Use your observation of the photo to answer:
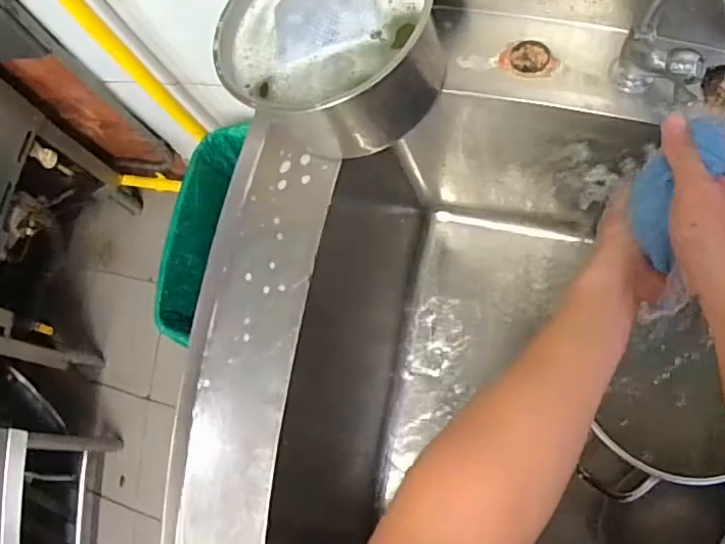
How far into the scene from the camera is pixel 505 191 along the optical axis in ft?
2.84

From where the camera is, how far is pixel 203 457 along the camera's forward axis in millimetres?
576

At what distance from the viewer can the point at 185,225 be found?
108.9 cm

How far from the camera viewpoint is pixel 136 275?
1678 mm

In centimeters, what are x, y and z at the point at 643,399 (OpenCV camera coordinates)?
(27.7, 12.9, 57.3)

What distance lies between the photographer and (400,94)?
550mm

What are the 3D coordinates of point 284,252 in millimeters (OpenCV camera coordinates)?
(-75, -18, 593)

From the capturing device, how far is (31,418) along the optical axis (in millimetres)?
1378

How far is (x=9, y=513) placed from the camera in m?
1.06

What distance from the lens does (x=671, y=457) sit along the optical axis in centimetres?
54.5

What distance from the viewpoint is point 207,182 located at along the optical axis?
43.17 inches
